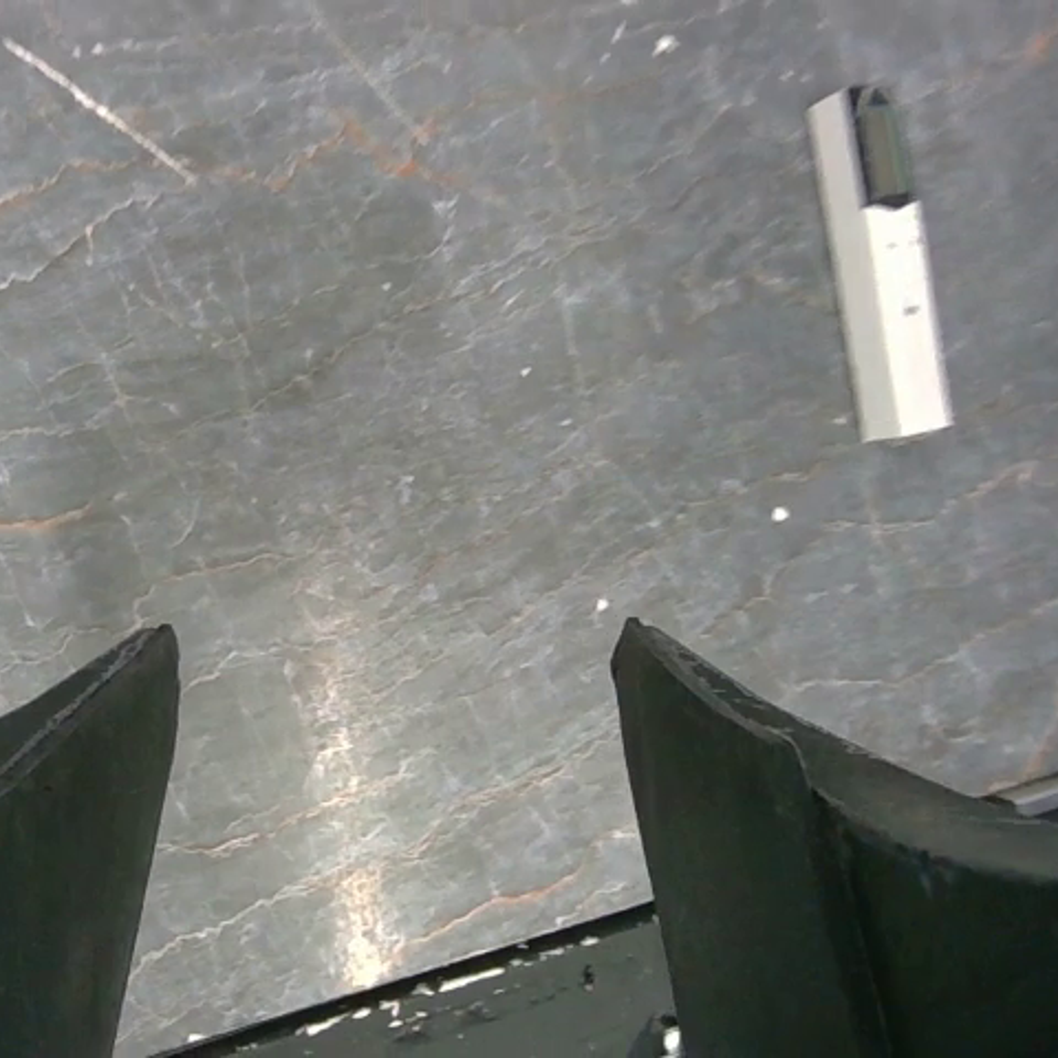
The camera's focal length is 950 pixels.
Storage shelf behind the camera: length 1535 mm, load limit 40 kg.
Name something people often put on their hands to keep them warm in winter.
Gloves or mittens.
Could you tell me how long the item at (x=882, y=265) is in the real world? No need to be exact.
16 cm
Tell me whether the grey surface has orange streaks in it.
Yes, the grey surface has some orange streaks running through it.
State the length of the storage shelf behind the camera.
The storage shelf is 1535 mm long.
how far away is the item at (x=882, y=265) from the camera in this shot
No need to be exact.
41 cm
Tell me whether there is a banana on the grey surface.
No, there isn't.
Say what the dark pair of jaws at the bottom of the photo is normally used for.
They are normally used for gripping and picking up objects.
